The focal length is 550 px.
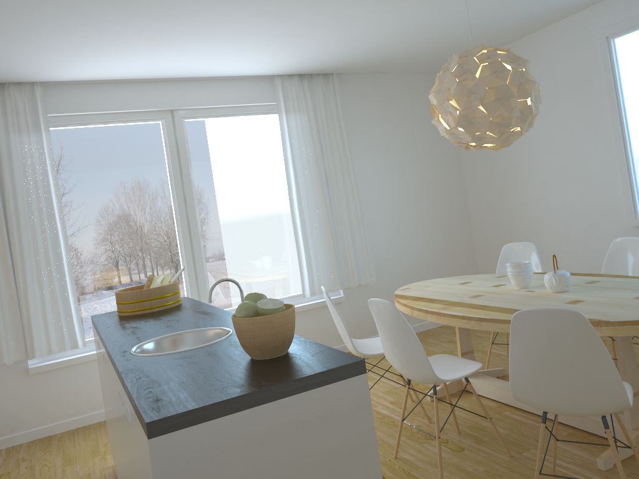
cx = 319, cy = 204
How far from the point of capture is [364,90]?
566 centimetres

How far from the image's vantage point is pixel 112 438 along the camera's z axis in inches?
116

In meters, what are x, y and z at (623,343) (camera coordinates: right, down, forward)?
(1.50, 0.69, 2.72)

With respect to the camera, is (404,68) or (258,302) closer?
(258,302)

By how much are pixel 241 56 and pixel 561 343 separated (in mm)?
3288

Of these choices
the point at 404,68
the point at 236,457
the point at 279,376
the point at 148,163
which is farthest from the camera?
the point at 404,68

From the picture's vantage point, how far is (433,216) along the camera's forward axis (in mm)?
5901

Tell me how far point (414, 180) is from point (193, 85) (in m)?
2.45

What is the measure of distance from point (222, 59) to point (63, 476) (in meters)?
3.12

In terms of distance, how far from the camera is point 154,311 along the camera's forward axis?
3.21 m

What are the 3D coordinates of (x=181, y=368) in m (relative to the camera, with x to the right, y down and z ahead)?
(-0.44, 0.52, 1.76)

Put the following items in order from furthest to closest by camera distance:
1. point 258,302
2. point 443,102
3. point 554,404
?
point 443,102 → point 554,404 → point 258,302

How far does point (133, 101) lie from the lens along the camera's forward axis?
467 cm

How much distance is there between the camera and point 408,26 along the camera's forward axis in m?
4.29

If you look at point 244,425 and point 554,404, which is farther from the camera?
point 554,404

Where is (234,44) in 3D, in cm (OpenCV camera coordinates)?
(-63, -119, 410)

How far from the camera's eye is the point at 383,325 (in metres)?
2.82

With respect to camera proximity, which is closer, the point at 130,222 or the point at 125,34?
the point at 125,34

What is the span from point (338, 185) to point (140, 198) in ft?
6.02

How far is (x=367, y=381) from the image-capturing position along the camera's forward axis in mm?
1555

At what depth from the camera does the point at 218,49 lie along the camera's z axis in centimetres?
416

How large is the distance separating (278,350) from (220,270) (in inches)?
132

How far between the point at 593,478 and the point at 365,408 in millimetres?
1612
